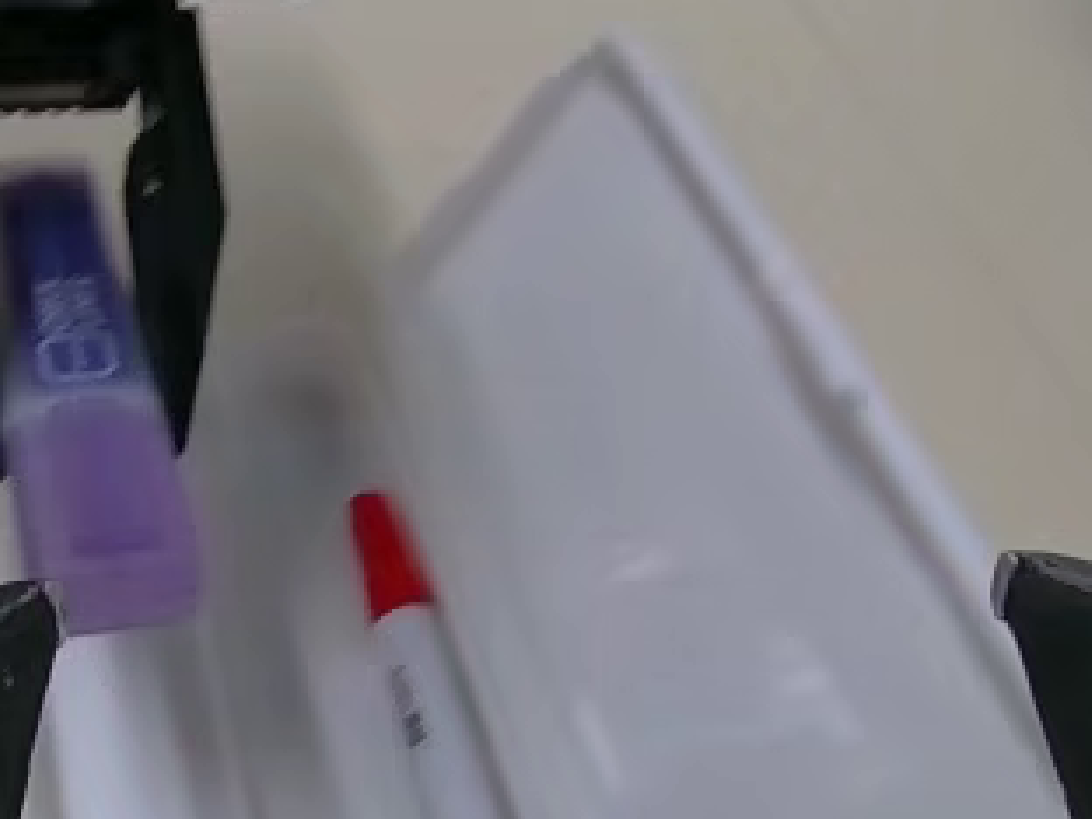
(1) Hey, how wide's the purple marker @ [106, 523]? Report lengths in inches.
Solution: about 0.9 inches
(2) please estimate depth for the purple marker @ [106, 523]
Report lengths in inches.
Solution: about 8.2 inches
